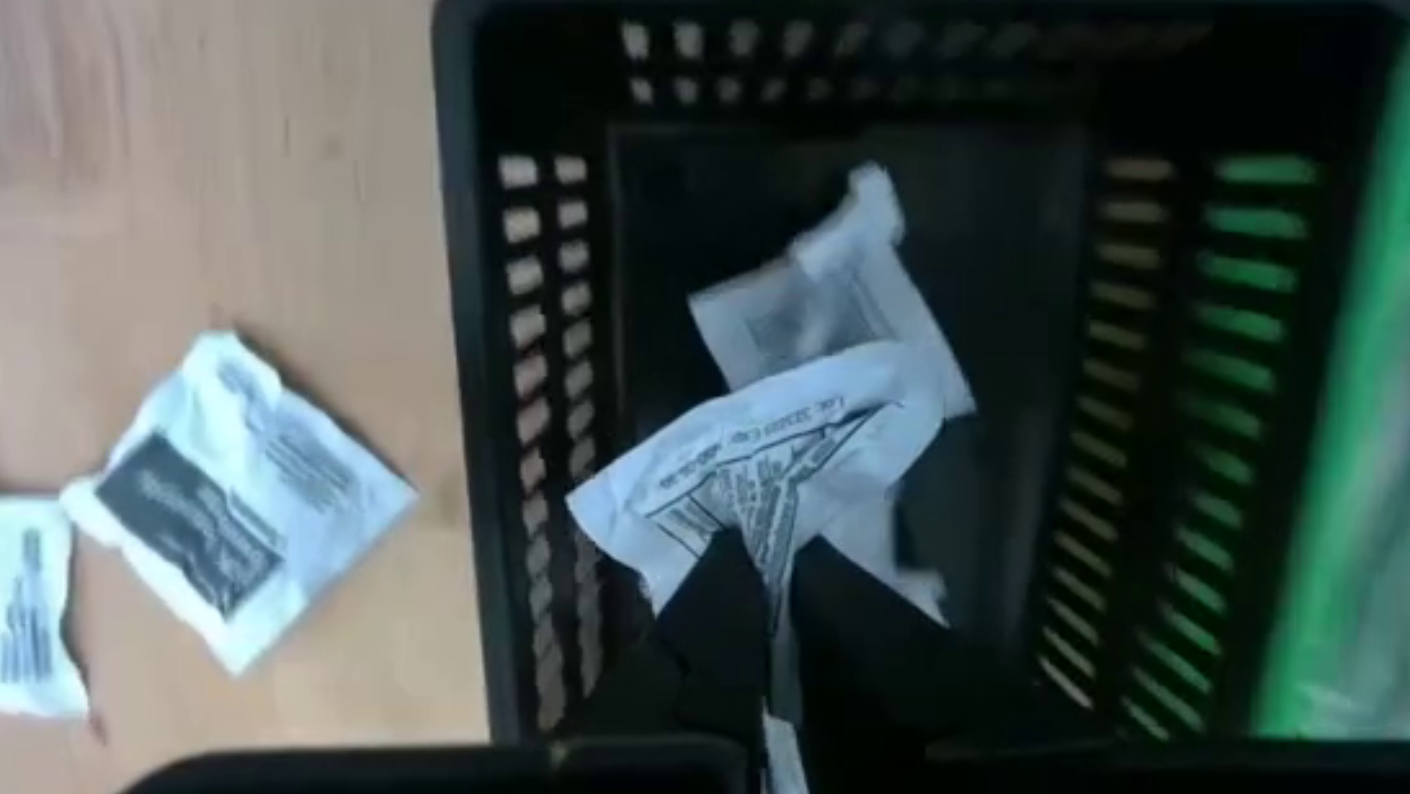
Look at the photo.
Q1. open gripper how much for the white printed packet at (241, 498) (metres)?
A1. 0.048

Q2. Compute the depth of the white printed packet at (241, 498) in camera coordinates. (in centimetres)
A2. 16.1

